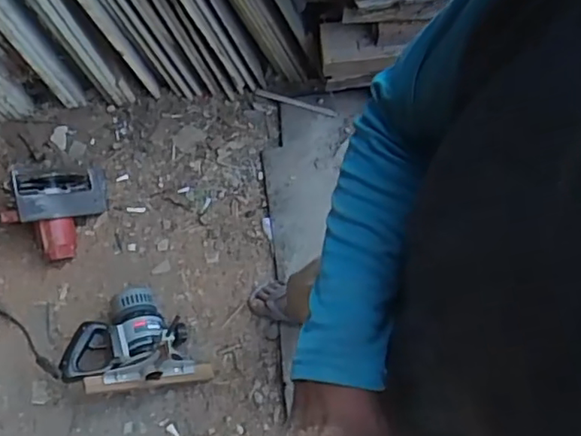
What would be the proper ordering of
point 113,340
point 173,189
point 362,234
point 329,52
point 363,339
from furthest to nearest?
point 173,189 → point 329,52 → point 113,340 → point 362,234 → point 363,339

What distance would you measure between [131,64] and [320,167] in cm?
59.1

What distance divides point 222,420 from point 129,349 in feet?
0.922

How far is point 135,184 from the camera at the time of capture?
167.6 centimetres

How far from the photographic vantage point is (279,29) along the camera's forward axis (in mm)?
1589

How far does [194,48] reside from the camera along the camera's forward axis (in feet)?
5.244

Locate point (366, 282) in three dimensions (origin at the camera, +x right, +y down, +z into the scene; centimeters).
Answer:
(5.6, 4.7, 44.1)

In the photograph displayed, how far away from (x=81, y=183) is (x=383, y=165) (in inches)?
50.68

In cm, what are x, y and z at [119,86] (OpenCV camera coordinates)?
(-48.7, -37.5, 167.8)

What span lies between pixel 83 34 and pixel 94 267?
59.0cm

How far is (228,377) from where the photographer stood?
1448mm

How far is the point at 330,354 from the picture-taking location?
40.9cm

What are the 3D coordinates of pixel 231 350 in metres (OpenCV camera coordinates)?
(-0.147, 0.328, 1.472)

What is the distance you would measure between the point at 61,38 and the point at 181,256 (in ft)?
2.066

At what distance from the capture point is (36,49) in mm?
1495

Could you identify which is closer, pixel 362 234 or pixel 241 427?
pixel 362 234

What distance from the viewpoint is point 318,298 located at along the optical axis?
44.8cm

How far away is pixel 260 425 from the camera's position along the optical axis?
140.2cm

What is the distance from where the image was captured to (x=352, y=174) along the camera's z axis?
18.89 inches

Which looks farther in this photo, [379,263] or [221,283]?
[221,283]

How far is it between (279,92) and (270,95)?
45 millimetres

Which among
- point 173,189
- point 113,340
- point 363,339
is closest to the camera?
point 363,339

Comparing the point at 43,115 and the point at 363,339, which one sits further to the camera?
the point at 43,115
